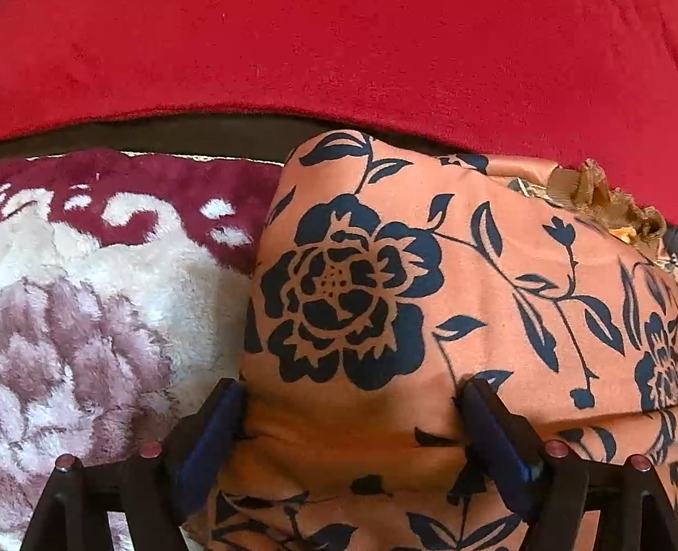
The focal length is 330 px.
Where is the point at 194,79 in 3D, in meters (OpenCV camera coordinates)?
(-0.104, -0.142, 0.190)

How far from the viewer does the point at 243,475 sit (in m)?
0.089

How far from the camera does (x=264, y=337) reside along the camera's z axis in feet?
0.366

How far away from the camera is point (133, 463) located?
61mm

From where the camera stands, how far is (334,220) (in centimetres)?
12.2

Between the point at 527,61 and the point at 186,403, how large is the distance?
0.297m

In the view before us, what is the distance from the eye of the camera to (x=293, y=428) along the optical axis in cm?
9.7

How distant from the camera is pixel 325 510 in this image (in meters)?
0.085

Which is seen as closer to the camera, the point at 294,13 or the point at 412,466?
the point at 412,466

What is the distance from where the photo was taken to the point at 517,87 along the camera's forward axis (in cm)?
18.7

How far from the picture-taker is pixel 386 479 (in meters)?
0.084

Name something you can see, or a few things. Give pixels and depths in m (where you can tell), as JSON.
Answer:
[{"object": "red blanket", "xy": [352, 24], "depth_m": 0.177}, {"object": "orange garment", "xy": [459, 302], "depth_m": 0.110}, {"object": "plush floral blanket", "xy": [59, 329]}]

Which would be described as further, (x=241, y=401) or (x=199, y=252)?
(x=199, y=252)

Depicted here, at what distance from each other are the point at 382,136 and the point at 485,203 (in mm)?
107

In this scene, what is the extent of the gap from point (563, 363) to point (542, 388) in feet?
0.054

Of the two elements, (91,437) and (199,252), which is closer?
(91,437)

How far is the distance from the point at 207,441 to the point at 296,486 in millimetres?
33

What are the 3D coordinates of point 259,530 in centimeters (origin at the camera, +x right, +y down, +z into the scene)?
(-2.8, 8.4, 8.3)
